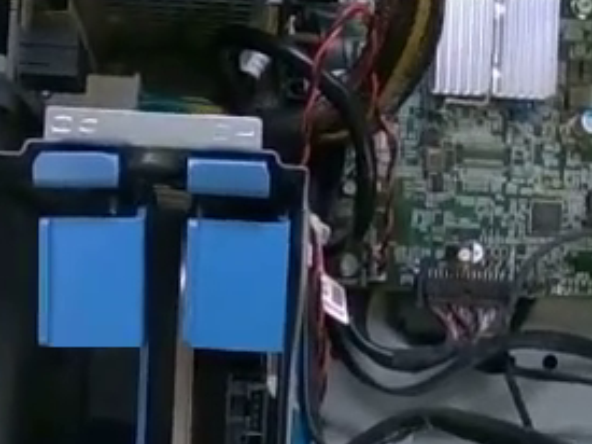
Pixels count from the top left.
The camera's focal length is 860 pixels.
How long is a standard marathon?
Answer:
About 42.2 km
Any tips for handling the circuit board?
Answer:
Ground yourself and hold it by the edges.
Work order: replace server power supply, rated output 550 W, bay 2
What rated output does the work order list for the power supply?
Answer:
550 W
What's the distance to the point near (235, 292) from the camera position?
Answer:
I'd estimate 171 millimetres.
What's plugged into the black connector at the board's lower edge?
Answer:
A bundle of thin wires
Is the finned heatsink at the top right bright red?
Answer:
No, it's silver.
